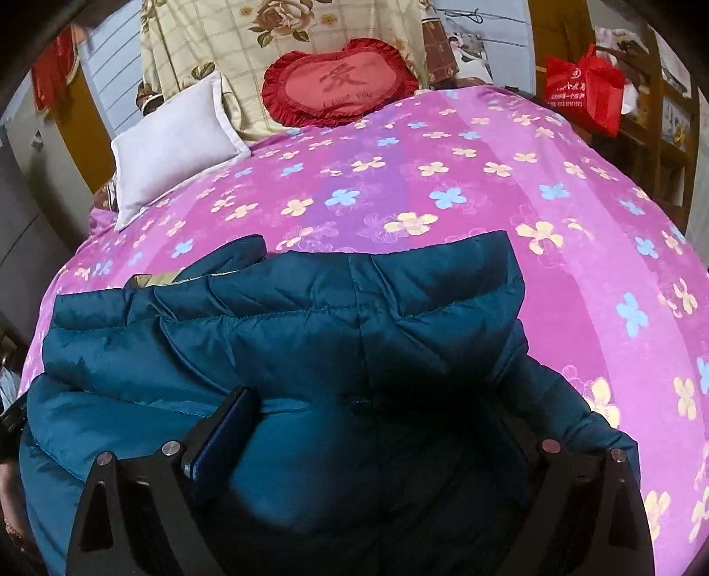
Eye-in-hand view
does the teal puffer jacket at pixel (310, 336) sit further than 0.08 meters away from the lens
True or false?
True
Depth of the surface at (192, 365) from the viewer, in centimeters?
~11.5 centimeters
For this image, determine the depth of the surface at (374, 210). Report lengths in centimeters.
~25.9 centimeters
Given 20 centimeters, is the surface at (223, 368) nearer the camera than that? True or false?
True
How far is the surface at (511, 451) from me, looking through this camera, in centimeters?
~6.6 centimeters
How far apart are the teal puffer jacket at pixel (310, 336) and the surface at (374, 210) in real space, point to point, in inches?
~7.7 inches
